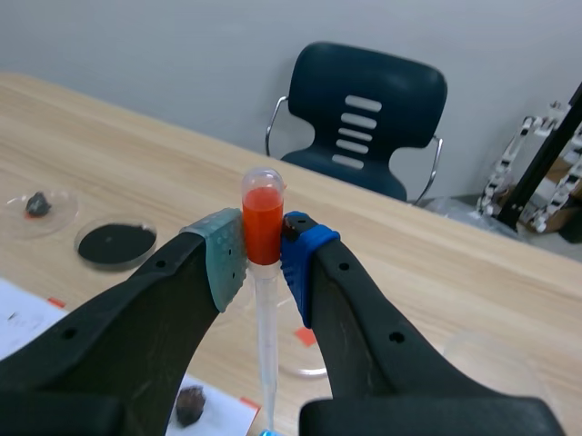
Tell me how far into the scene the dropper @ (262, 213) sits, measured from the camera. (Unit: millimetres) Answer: 94 mm.
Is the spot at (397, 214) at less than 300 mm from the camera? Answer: Nope.
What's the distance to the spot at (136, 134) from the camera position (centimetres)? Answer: 61.9 cm.
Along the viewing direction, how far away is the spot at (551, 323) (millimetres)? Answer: 419 mm.
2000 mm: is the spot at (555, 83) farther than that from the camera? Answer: Nope.
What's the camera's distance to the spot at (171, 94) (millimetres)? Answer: 1078 mm.
